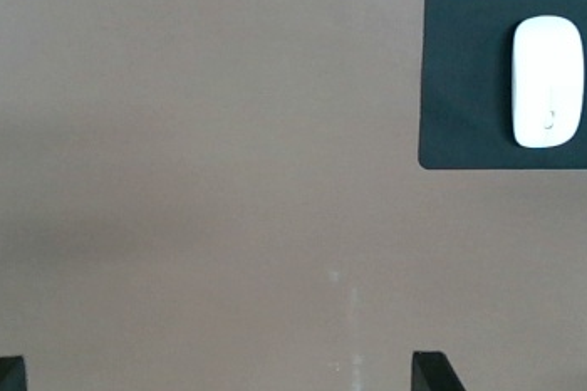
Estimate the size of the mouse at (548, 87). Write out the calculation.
Real span ≈ 11.0 cm
Opposite edges: (548, 15), (548, 146)
Apparent span = 146 − 15 = 131 px
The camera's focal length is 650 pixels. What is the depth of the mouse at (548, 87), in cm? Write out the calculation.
Distance from the camera = focal length × real span / apparent span = 650 × 11.0 / 131 = 54.6 cm
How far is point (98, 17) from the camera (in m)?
0.539
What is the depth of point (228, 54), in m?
0.548
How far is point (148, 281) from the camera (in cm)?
58.4
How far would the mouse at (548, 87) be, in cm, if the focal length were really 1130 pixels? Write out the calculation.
Distance from the camera = focal length × real span / apparent span = 1130 × 11.0 / 131 = 94.9 cm
